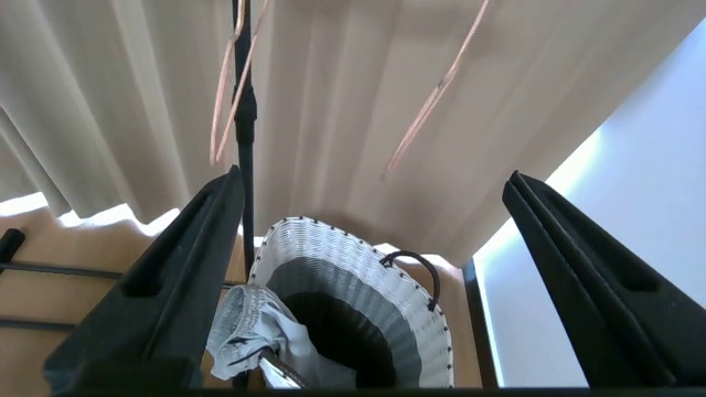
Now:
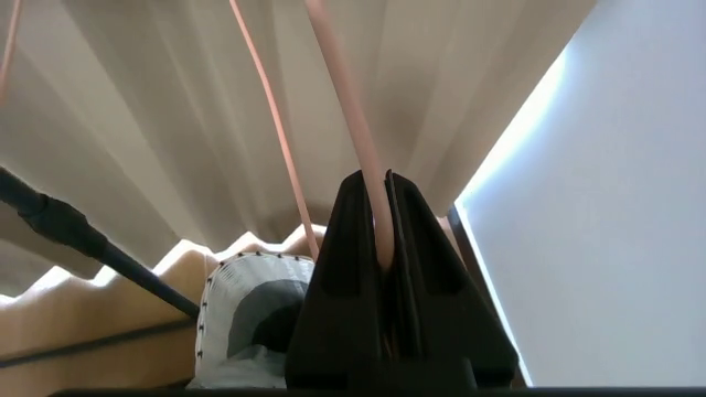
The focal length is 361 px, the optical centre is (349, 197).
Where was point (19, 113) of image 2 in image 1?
[191, 61]
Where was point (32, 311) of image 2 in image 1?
[92, 236]
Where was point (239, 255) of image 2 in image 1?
[300, 218]
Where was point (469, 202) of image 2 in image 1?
[487, 259]
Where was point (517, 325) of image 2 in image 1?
[513, 379]
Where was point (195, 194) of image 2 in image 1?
[265, 175]
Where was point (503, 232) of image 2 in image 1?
[516, 286]
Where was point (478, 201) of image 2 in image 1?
[497, 258]
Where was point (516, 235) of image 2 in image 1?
[528, 290]
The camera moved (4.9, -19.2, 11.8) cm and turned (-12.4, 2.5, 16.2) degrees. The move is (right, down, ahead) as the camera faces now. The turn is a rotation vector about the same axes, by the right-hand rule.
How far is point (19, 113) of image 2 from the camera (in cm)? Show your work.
Same point in image 1: (191, 61)
Lens distortion: small
Corrected for the turn = (191, 61) rotated by (12.4, -2.5, -16.2) degrees = (107, 20)
Disparity in y = 20 - 113 = -93 px
Pixels from centre = 20 - 197 = -177 px
Depth = (focal length * move down - pixels from centre * move ahead) / disparity = (361 * (-19.2) - (-177) * 11.8) / (-93) = (-6931.2 - (-2088.6)) / (-93) = -4842.6 / (-93) = 52.1 cm
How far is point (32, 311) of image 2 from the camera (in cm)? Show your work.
Same point in image 1: (92, 236)
Lens distortion: small
Corrected for the turn = (92, 236) rotated by (12.4, -2.5, -16.2) degrees = (84, 232)
Disparity in y = 232 - 311 = -79 px
Pixels from centre = 232 - 197 = 35 px
Depth = (focal length * move down - pixels from centre * move ahead) / disparity = (361 * (-19.2) - 35 * 11.8) / (-79) = (-6931.2 - 413) / (-79) = -7344.2 / (-79) = 93.0 cm
